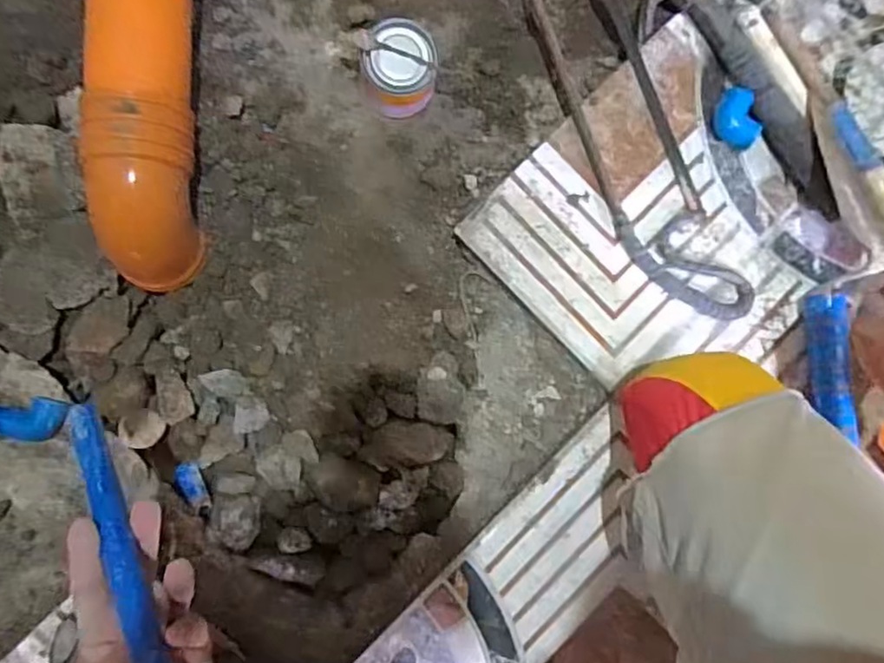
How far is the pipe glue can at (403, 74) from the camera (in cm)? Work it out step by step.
Opposite edges: (399, 17), (399, 118)
Real span ≈ 9.5 cm
Span in the image = 118 - 17 = 101 px
Focal length ≈ 650 px
Distance from the camera = focal length · real span / span in the image = 650 · 9.5 / 101 = 61.1 cm
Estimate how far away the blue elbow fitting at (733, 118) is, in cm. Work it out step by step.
Opposite edges: (736, 85), (736, 151)
Real span ≈ 6.1 cm
Span in the image = 151 - 85 = 66 px
Distance from the camera = focal length · real span / span in the image = 650 · 6.1 / 66 = 60.1 cm
